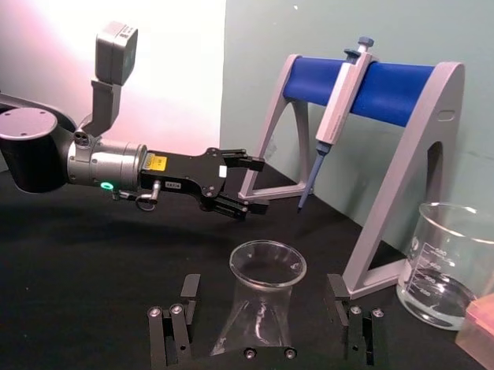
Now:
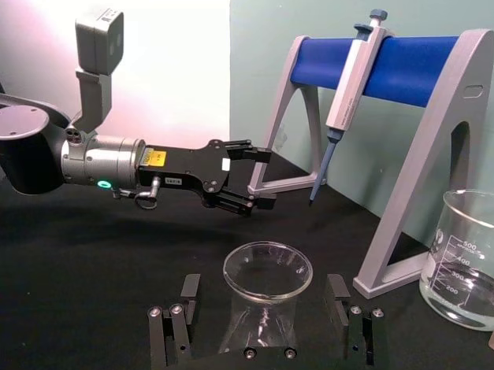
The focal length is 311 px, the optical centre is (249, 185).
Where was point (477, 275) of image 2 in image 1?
[448, 280]
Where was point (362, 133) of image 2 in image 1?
[348, 147]
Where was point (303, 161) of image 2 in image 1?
[291, 171]
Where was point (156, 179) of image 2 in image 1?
[157, 182]
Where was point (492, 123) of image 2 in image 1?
[463, 143]
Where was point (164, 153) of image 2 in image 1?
[165, 158]
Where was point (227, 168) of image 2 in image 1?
[224, 175]
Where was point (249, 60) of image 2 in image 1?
[242, 71]
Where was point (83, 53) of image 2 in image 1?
[100, 64]
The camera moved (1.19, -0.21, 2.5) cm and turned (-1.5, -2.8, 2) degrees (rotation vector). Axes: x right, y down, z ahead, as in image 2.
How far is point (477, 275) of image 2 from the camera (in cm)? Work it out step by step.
Match in image 1: (448, 280)
Lens distortion: small
Corrected for the turn = (448, 280) rotated by (1.5, 2.8, -2) degrees = (472, 267)
Parallax in y = 267 - 275 = -8 px, too small to triangulate
Depth by eye ≈ 28.3 cm
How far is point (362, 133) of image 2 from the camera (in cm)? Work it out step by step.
Match in image 1: (348, 147)
Lens distortion: small
Corrected for the turn = (348, 147) rotated by (1.5, 2.8, -2) degrees = (364, 134)
Parallax in x = 364 - 362 = 2 px, too small to triangulate
Depth by eye ≈ 53.0 cm
